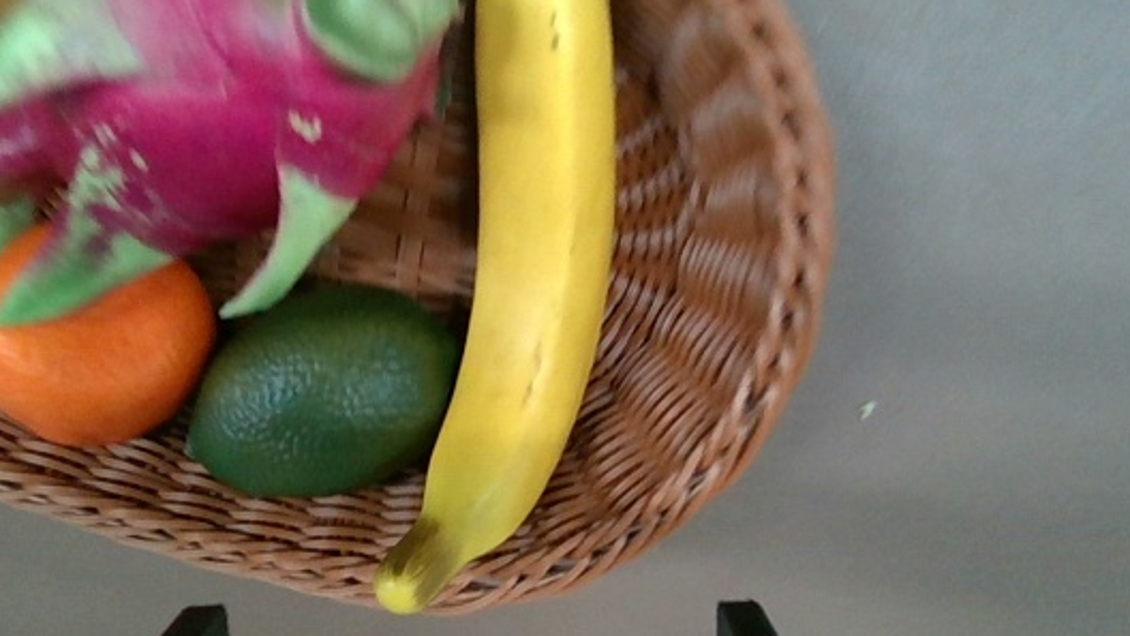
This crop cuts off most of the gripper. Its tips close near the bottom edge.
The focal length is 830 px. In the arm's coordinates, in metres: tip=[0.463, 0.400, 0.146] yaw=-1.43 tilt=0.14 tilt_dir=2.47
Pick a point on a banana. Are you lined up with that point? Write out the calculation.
Banana: pixel (546, 52)
Going straight down, the gripper lands at: (518, 461)
Error right in the picture ≈ 0.008 m
Error up in the picture ≈ 0.116 m
Picture right, in the arm's axes = (cos(yaw), sin(yaw)) = (cos(-1.43), sin(-1.43)) = (0.140, -0.990)
Picture up, in the arm's axes = (-sin(yaw), cos(yaw)) = (0.990, 0.140)
Move = error right × picture right + error up × picture up = 0.008 × (0.140, -0.990) + 0.116 × (0.990, 0.140) = (0.116, 0.008) m
Goal = tip + move = (0.463, 0.400) + (0.116, 0.008) = (0.579, 0.408) m
Distance to move = √(0.116² + 0.008²) = 0.116 m
Lined up (within 0.02 m)? 0.116 ≥ 0.02, so no
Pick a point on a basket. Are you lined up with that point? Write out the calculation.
Basket: pixel (726, 155)
Going straight down, the gripper lands at: (518, 461)
Error right in the picture ≈ 0.060 m
Error up in the picture ≈ 0.088 m
Picture right, in the arm's axes = (cos(yaw), sin(yaw)) = (cos(-1.43), sin(-1.43)) = (0.140, -0.990)
Picture up, in the arm's axes = (-sin(yaw), cos(yaw)) = (0.990, 0.140)
Move = error right × picture right + error up × picture up = 0.060 × (0.140, -0.990) + 0.088 × (0.990, 0.140) = (0.096, -0.047) m
Goal = tip + move = (0.463, 0.400) + (0.096, -0.047) = (0.559, 0.353) m
Distance to move = √(0.096² + (-0.047)²) = 0.107 m
Lined up (within 0.02 m)? 0.107 ≥ 0.02, so no
